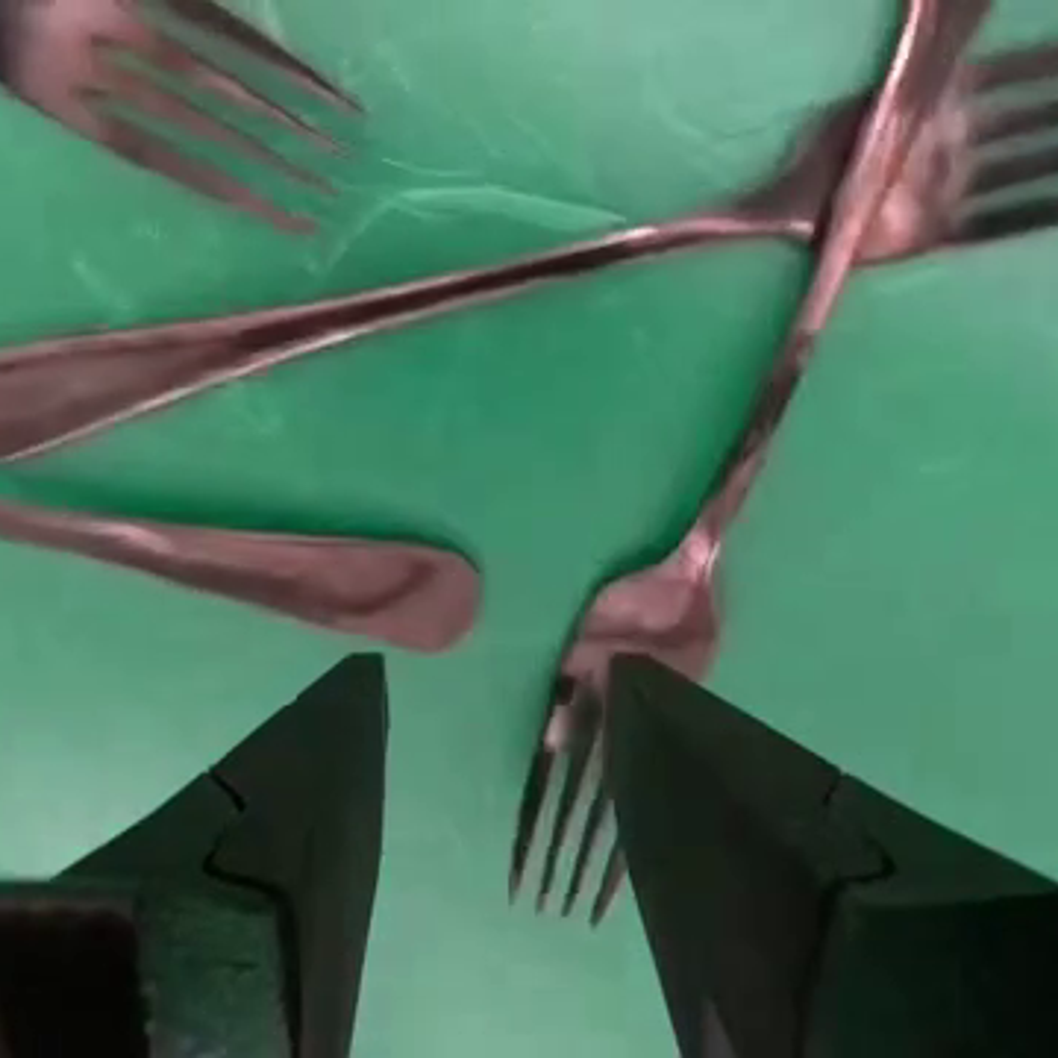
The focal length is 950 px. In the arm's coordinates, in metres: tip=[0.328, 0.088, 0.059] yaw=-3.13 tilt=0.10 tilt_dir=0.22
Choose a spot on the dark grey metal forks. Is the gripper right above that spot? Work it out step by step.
Dark grey metal forks: pixel (221, 559)
Spot straight below the gripper: (485, 505)
Offset right in the picture: about -0.048 m
Offset up in the picture: about -0.011 m
Picture right, in the arm's axes = (cos(yaw), sin(yaw)) = (cos(-3.13), sin(-3.13)) = (-1.000, -0.012)
Picture up, in the arm's axes = (-sin(yaw), cos(yaw)) = (0.012, -1.000)
Move = offset right * picture right + offset up * picture up = -0.048 * (-1.000, -0.012) + (-0.011) * (0.012, -1.000) = (0.048, 0.012) m
Goal = tip + move = (0.328, 0.088) + (0.048, 0.012) = (0.376, 0.100) m
Length of the move = sqrt(0.048^2 + 0.012^2) = 0.049 m
Lined up (within 0.02 m)? 0.049 >= 0.02, so no
